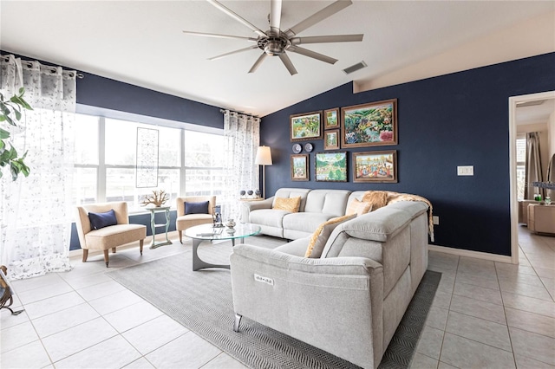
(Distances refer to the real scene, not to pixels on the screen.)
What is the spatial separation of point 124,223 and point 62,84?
2010 millimetres

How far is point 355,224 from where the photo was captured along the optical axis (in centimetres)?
153

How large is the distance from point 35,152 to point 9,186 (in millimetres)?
466

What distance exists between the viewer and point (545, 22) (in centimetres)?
307

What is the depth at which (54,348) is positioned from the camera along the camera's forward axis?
1.71 metres

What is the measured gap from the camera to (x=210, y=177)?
5.65m

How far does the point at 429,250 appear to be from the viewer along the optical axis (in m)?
3.85

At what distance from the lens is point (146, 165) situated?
4605 mm

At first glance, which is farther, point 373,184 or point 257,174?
point 257,174

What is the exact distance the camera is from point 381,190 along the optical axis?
4344 mm

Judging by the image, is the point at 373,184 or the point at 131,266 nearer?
the point at 131,266

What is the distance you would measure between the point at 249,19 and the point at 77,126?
10.3ft

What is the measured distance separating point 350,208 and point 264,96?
2.70 metres

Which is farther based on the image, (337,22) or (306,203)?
(306,203)

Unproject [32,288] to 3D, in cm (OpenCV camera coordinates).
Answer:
(-255, 109, 262)

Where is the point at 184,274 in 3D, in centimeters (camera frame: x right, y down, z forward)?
(-110, 106, 296)

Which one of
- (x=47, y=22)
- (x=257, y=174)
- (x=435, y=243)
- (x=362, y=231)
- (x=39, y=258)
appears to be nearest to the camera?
(x=362, y=231)

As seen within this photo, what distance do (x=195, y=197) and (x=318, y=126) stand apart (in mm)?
2786

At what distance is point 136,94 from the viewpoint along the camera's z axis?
3.98 metres

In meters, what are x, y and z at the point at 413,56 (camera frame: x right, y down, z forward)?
(2.06, -1.94, 3.81)

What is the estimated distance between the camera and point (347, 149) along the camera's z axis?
470cm

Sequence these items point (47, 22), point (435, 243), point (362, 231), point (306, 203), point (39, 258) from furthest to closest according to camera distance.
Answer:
point (306, 203) > point (435, 243) > point (39, 258) > point (47, 22) > point (362, 231)

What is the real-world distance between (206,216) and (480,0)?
4.63m
